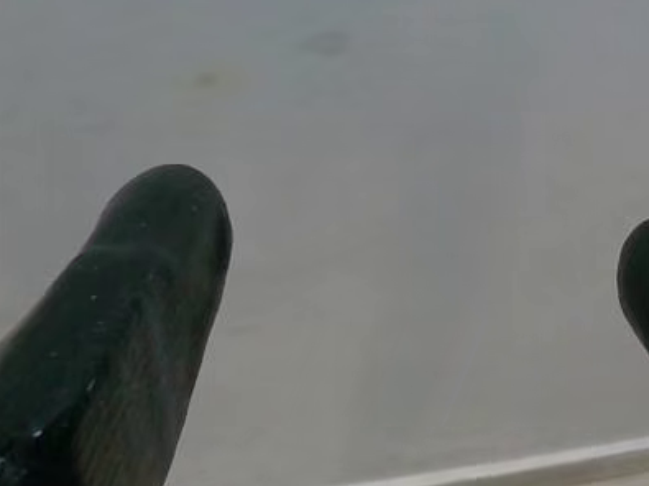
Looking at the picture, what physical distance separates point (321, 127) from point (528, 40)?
145mm

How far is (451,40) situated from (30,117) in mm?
249

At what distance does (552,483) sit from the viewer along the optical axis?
93.8 centimetres

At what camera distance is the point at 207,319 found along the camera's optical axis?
0.310 ft

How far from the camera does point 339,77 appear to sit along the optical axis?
40.8 centimetres

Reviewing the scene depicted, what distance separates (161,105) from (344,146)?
120 millimetres

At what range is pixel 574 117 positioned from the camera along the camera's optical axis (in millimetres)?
467

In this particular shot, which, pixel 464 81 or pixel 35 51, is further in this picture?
pixel 464 81

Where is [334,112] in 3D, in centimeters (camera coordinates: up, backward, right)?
(8.4, -42.3, 0.7)

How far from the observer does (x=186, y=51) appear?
374 millimetres

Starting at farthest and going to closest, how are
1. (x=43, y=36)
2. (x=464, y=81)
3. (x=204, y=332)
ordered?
(x=464, y=81) > (x=43, y=36) > (x=204, y=332)

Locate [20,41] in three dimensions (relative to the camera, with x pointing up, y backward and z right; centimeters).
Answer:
(10.5, -35.3, -15.6)

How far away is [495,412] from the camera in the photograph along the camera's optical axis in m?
0.789

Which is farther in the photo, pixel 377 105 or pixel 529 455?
pixel 529 455

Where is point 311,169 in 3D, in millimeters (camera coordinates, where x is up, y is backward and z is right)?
(50, -450, -8)

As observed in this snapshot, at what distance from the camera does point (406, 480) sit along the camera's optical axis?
84.4cm

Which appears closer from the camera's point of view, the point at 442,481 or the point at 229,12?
the point at 229,12

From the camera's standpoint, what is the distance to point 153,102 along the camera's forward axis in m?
0.390

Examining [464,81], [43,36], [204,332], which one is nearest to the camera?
[204,332]

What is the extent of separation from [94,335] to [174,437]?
24mm

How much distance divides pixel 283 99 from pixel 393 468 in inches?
22.13

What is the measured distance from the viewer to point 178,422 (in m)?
0.084

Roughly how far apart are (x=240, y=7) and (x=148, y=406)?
32.9cm
